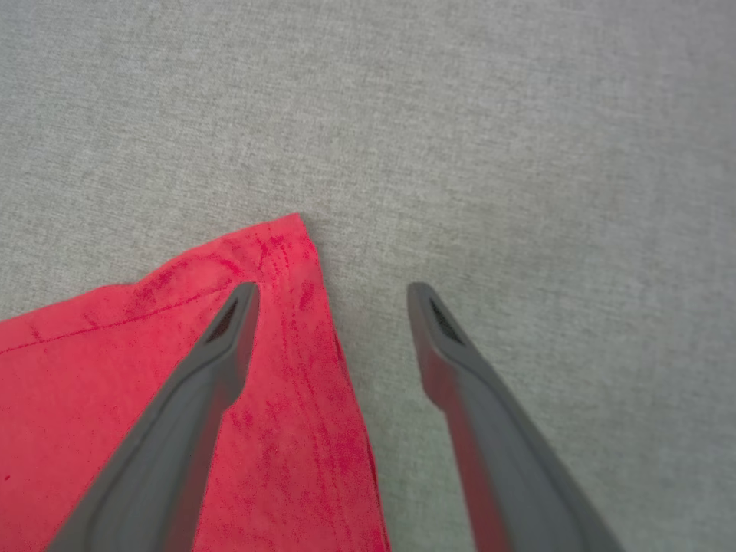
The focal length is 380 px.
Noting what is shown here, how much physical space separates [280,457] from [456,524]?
0.06 metres

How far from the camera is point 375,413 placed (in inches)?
5.18

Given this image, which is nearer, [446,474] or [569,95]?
[446,474]

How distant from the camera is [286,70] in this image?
0.15 metres

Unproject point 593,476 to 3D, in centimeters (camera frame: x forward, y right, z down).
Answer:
(13.4, 7.7, 6.9)

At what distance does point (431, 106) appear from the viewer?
0.15 metres

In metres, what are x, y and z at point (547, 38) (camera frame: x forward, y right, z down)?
(0.159, 0.074, -0.098)

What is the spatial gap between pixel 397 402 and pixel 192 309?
0.266 ft

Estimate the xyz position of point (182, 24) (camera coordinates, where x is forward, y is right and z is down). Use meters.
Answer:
(0.154, -0.081, -0.111)

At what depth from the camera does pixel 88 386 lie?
128 millimetres

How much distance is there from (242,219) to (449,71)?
10.2 centimetres

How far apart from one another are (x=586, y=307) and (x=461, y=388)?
0.09 m

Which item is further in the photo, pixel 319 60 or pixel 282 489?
pixel 319 60

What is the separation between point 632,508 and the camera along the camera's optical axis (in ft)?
0.44

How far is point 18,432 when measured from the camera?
0.12 metres

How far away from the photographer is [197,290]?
0.13 meters

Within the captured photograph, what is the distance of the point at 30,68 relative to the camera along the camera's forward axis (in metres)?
0.15

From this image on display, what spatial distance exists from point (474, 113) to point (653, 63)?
0.263 feet

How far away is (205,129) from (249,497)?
5.53 inches

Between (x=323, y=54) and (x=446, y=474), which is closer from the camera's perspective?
(x=446, y=474)

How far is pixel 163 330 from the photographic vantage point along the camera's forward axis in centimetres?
13.1
